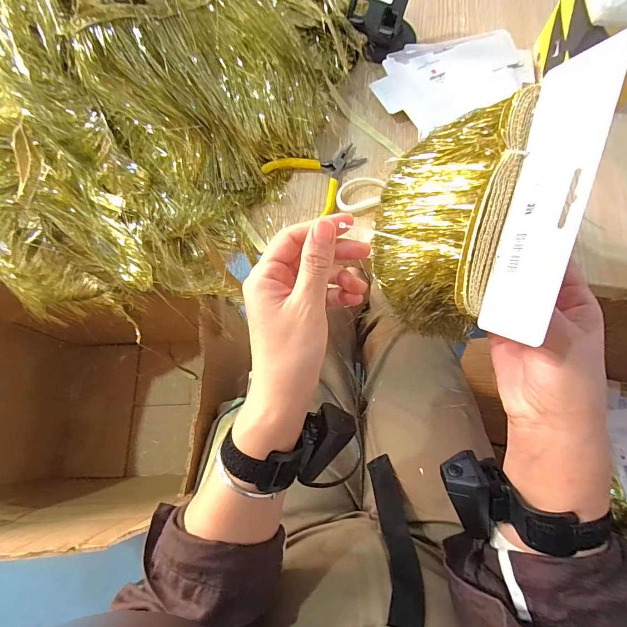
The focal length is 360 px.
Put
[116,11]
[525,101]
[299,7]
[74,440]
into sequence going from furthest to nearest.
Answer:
[74,440] → [299,7] → [116,11] → [525,101]

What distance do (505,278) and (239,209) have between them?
0.27 metres

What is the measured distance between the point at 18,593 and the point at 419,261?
191.1 centimetres

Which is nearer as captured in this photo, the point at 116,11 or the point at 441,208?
the point at 441,208

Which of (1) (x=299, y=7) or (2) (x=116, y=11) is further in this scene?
(1) (x=299, y=7)

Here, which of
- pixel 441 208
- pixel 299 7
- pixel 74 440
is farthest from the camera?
pixel 74 440

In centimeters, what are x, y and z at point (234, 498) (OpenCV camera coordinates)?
(-6.0, 14.1, 27.8)

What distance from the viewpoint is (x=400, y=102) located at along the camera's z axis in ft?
1.45

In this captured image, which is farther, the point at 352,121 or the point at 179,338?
the point at 179,338

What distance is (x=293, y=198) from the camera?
0.41 metres

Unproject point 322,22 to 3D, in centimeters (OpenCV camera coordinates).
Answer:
(1.1, -33.5, 41.8)

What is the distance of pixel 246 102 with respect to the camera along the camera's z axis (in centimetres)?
37.7

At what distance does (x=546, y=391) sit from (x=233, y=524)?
23.9 cm

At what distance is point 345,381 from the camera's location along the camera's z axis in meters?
0.58

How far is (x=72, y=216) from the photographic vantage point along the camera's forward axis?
38.6 centimetres

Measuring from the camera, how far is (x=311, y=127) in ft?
1.33

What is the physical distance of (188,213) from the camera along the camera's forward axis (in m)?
0.37

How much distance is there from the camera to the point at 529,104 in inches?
9.08

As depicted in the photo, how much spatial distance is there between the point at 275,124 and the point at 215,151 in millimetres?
71

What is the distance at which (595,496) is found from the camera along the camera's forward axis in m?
0.24

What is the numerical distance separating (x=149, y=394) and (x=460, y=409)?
2.912 feet

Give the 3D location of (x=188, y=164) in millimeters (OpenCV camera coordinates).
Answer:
(-126, -150, 366)

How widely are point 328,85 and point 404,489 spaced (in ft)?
1.65
